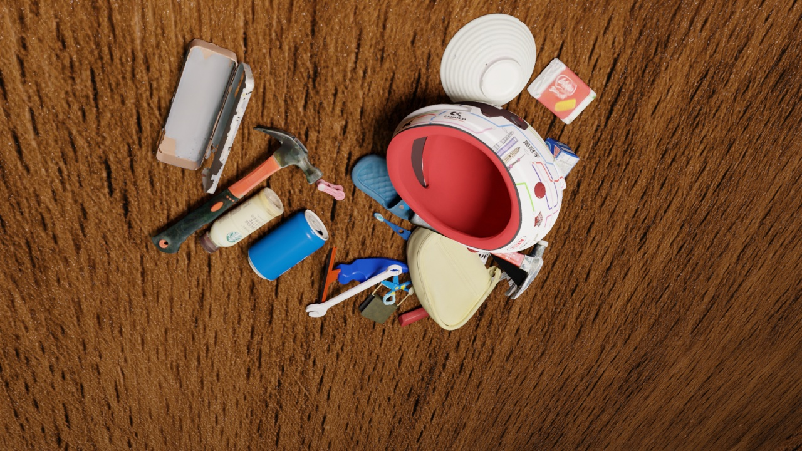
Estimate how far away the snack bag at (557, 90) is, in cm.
106.4
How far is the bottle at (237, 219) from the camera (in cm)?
106.1
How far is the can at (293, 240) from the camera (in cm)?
110.6
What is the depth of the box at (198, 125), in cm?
90.2
